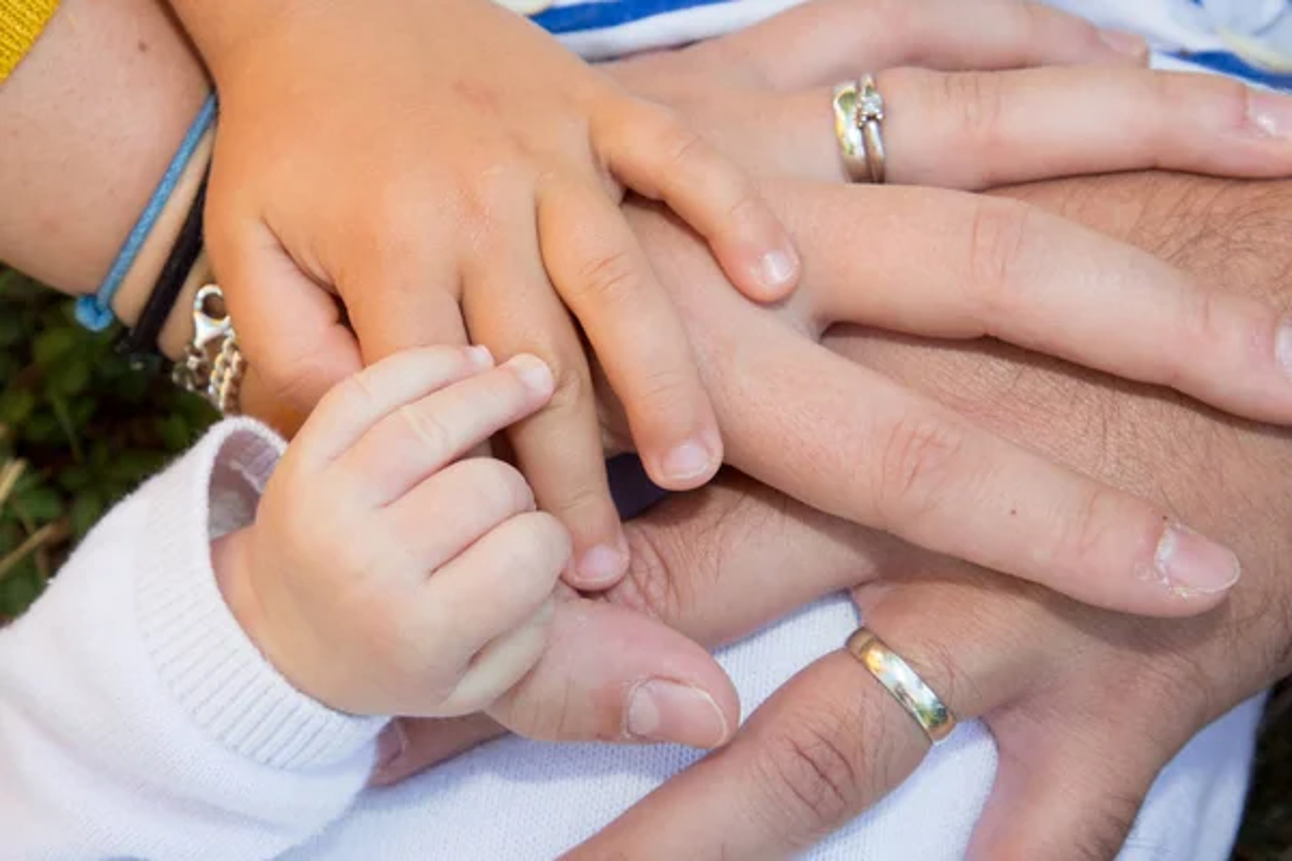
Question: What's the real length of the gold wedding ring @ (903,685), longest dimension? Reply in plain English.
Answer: 21 mm or so.

